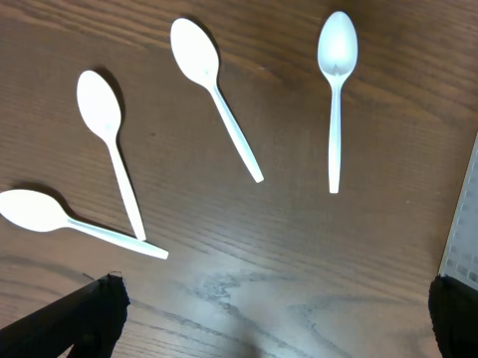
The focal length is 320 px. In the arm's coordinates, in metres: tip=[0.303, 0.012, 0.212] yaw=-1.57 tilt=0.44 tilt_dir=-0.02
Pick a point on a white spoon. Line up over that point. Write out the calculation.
White spoon: pixel (98, 103)
Spot straight below the gripper: (271, 210)
Offset right in the image ~ -0.167 m
Offset up in the image ~ 0.101 m
Image right, in the arm's axes = (cos(yaw), sin(yaw)) = (cos(-1.57), sin(-1.57)) = (0.001, -1.000)
Image up, in the arm's axes = (-sin(yaw), cos(yaw)) = (1.000, 0.001)
Move = offset right * image right + offset up * image up = -0.167 * (0.001, -1.000) + 0.101 * (1.000, 0.001) = (0.101, 0.167) m
New position = tip + move = (0.303, 0.012) + (0.101, 0.167) = (0.404, 0.179) m
Length of the move = sqrt(0.101**2 + 0.167**2) = 0.195 m
Lined up already (within 0.02 m)? 0.195 >= 0.02, so no
